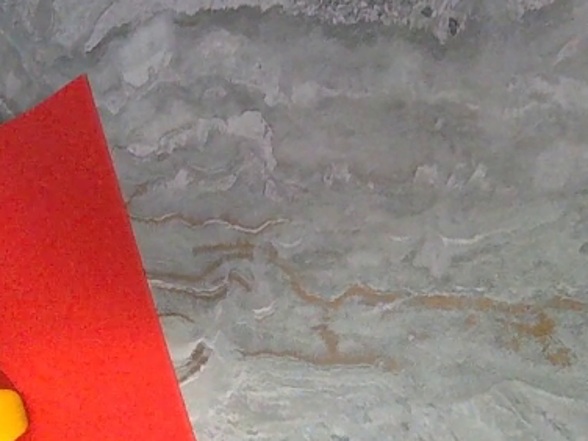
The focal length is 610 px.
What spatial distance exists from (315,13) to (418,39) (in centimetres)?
2.8

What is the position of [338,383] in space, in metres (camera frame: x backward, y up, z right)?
(-0.151, -0.041, 0.011)

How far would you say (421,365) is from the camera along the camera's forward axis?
137mm

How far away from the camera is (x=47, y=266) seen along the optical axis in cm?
21.8

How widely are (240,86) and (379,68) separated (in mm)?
40

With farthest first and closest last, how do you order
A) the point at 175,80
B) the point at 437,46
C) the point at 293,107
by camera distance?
the point at 175,80 → the point at 293,107 → the point at 437,46

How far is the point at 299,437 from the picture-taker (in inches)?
6.29

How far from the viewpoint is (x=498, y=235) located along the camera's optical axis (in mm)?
125

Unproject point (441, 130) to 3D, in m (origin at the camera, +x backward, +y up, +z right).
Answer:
(-0.130, 0.019, 0.031)

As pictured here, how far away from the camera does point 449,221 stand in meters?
0.13

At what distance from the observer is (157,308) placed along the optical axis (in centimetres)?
18.7

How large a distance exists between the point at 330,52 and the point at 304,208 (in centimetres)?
3.7

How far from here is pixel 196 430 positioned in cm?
18.2

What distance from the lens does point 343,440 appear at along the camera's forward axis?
0.15 m

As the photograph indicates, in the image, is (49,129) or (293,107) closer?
(293,107)

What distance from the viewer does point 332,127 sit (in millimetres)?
146

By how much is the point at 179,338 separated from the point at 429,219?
88 mm

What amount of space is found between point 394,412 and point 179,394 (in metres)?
0.07

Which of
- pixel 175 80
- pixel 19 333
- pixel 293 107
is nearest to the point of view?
pixel 293 107

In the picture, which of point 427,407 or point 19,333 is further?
point 19,333

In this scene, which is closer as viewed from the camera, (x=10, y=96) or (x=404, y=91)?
(x=404, y=91)

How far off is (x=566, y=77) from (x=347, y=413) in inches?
3.59

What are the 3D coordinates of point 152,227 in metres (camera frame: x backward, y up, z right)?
(-0.185, -0.002, -0.042)
